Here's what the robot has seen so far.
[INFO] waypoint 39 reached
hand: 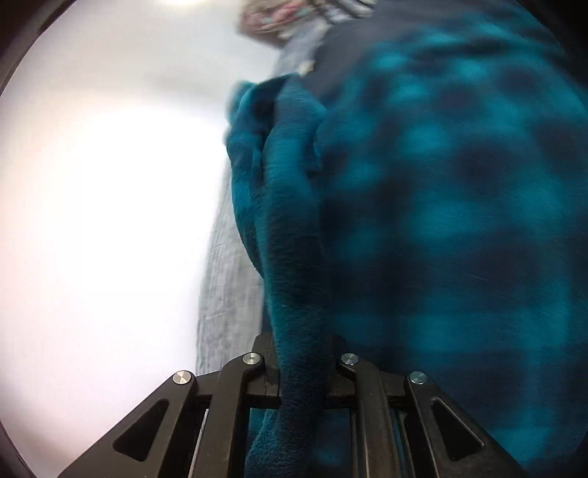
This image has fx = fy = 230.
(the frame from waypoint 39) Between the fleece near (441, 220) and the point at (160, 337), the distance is 60.8 cm.
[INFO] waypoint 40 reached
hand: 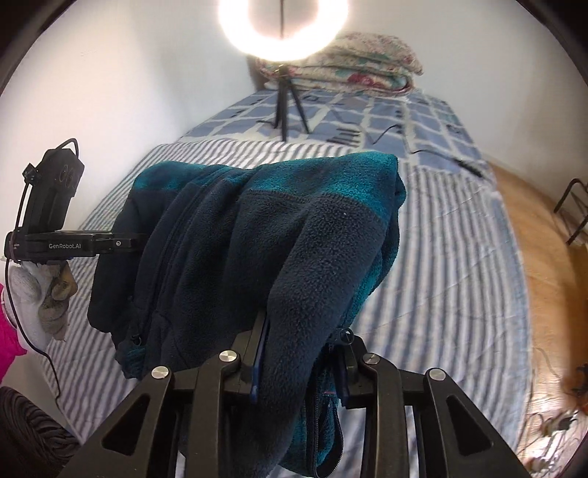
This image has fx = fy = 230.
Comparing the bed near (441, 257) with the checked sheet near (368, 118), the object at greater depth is the checked sheet.
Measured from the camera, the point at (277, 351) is 7.9 cm away.
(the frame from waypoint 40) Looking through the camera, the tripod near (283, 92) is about 45.0 cm away.
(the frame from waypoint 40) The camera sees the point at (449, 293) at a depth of 25.9 cm.
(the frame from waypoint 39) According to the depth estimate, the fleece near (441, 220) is 8.6 cm from the camera.
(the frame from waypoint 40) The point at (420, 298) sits 26.1 cm from the camera.
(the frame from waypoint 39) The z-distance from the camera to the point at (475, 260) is 7.5 cm.
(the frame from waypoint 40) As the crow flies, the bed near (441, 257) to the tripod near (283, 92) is 49.4 cm.
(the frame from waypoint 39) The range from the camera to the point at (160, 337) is 47.6 cm.
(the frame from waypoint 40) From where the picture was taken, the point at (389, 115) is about 68.7 cm away.
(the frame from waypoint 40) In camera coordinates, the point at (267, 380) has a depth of 7.3 cm.
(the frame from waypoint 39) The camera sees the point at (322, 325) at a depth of 8.0 cm.
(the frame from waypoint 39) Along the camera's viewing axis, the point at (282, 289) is 8.2 cm out.
